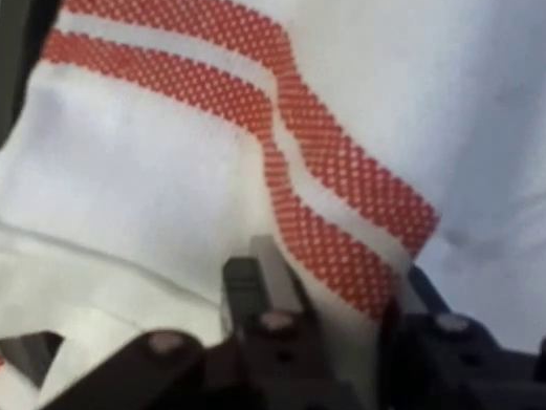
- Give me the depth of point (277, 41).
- It's roughly 15.8 cm from the lens.
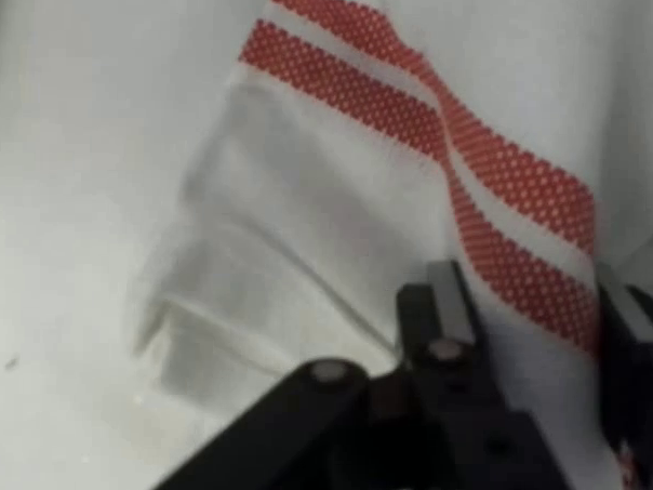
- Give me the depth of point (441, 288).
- It's roughly 15.6 cm from the lens.
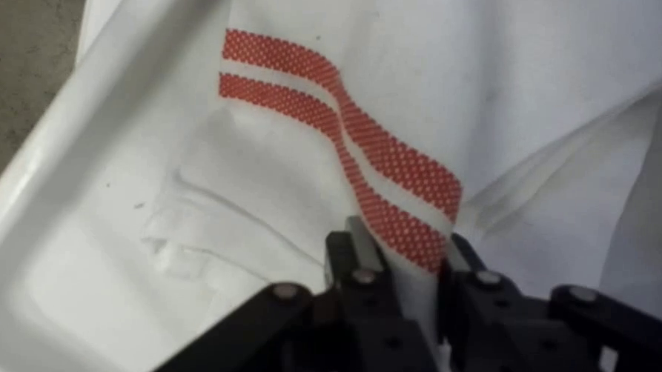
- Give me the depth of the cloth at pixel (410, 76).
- It's roughly 14.0 cm from the lens.
